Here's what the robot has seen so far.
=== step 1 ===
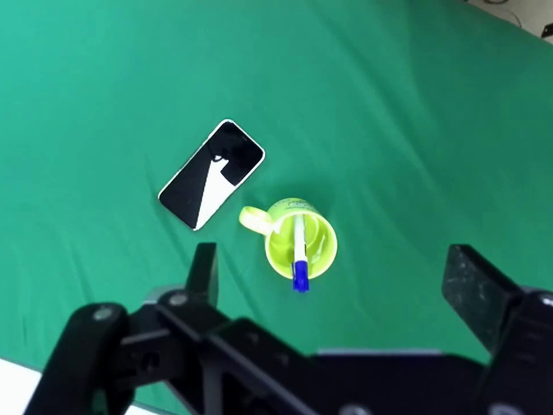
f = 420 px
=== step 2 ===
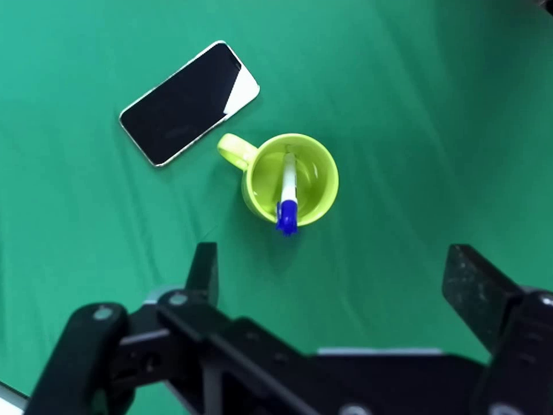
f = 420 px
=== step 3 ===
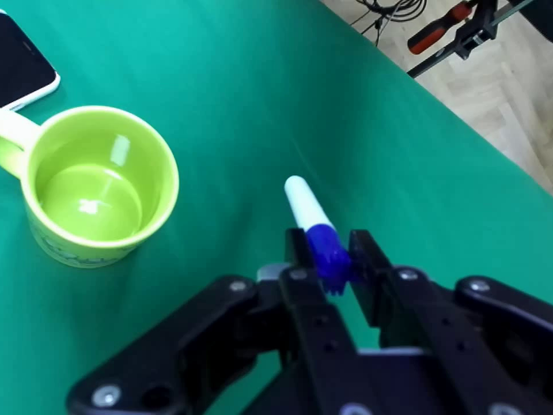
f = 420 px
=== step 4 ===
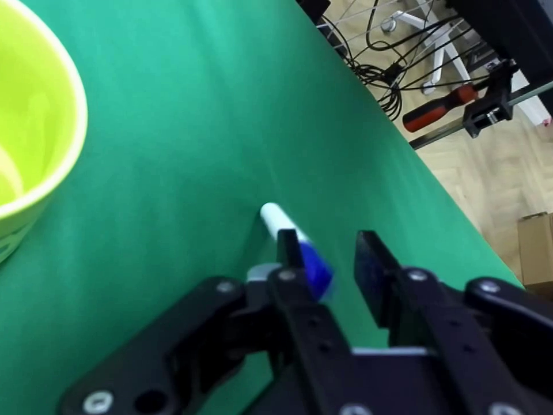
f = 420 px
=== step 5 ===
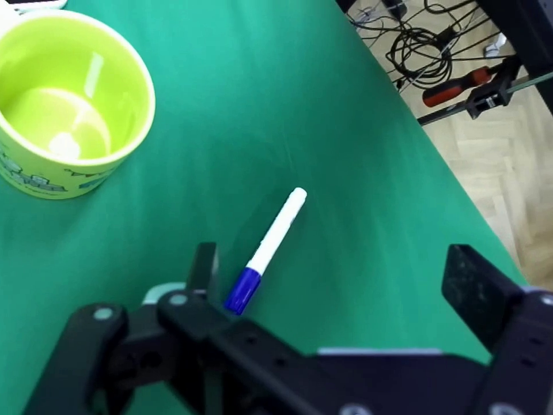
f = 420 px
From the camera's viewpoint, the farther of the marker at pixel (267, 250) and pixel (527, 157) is pixel (527, 157).
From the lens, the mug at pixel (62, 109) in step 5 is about 294 mm away.
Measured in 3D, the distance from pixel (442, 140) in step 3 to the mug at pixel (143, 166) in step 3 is 393 mm.
